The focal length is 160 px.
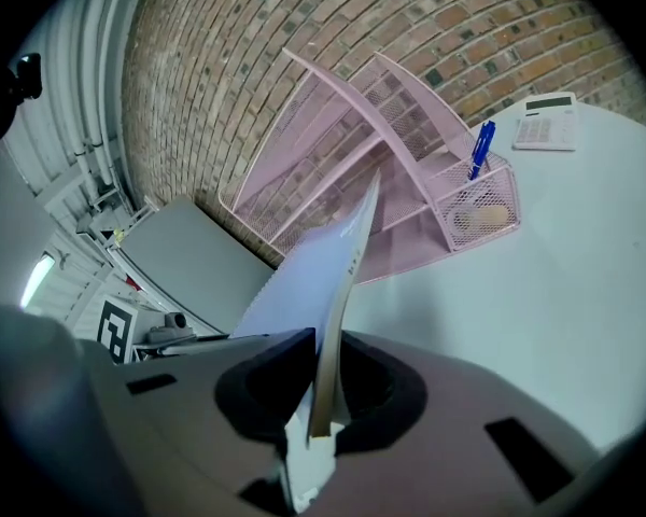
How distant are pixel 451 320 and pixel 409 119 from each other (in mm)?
511

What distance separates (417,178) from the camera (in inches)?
4.98

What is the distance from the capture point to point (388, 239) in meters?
0.289

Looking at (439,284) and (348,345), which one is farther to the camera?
(439,284)

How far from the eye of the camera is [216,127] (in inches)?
19.55

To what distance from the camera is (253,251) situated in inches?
42.13

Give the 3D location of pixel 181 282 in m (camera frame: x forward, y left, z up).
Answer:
(0.661, 0.706, -0.130)

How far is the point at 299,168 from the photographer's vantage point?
55.6 centimetres

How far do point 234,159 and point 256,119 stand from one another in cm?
22.7

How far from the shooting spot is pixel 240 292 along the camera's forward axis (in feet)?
2.820

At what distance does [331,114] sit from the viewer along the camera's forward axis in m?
0.390

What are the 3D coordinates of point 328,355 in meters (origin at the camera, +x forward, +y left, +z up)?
(0.098, -0.004, -0.064)

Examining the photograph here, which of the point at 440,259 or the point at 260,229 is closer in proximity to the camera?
the point at 440,259

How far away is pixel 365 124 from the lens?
1.272ft

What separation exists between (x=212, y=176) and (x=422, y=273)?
3.229 ft

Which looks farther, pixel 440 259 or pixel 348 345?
pixel 440 259

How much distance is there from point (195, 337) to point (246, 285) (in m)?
0.789
